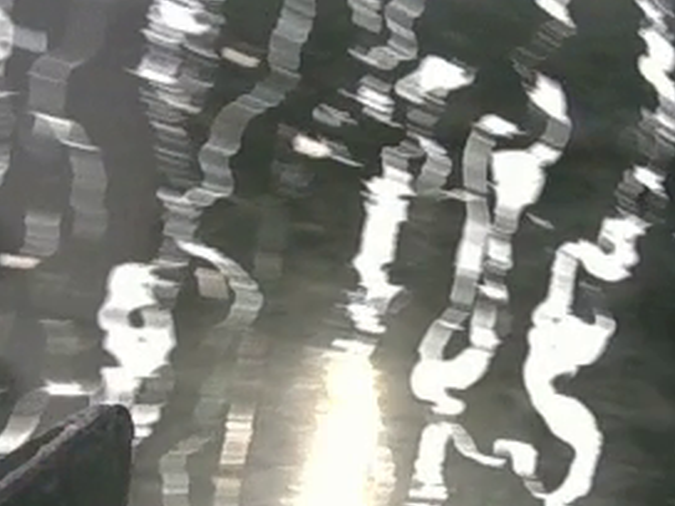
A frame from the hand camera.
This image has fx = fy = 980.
The point at (85,122) or the point at (455,311), farther from camera?
=> The point at (85,122), by depth.
Please tell me the depth of the point at (512,497) as seen from the camera.
=> The camera is 12.9 inches from the point at (512,497).
What's the camera depth reading for the point at (140,209)?
=> It's roughly 15.6 inches from the lens.
how far the point at (554,162) from the point at (85,122)
=> About 7.7 inches, straight-line.
how far apart the point at (554,45) and the point at (512,497)
=> Best guess: 6.3 inches.
How far back from the lens is the point at (554,162)?
=> Its depth is about 13.3 inches.
the depth at the point at (534,162)?
=> It's about 13.4 inches away.
